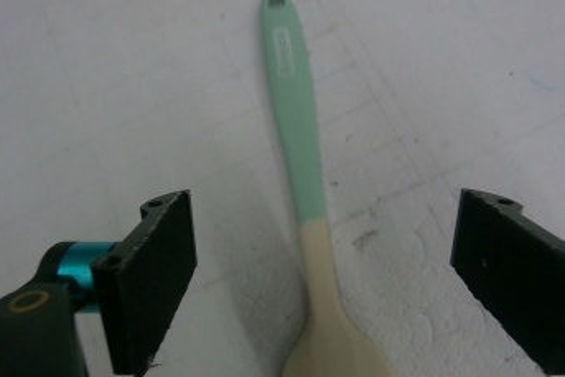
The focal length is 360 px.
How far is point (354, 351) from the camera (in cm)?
12.9
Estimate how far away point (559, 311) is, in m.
0.064
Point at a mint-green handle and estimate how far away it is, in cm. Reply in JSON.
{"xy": [290, 84], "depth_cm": 15.3}
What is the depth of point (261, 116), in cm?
15.2
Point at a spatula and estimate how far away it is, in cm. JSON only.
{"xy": [336, 366], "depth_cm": 12.9}
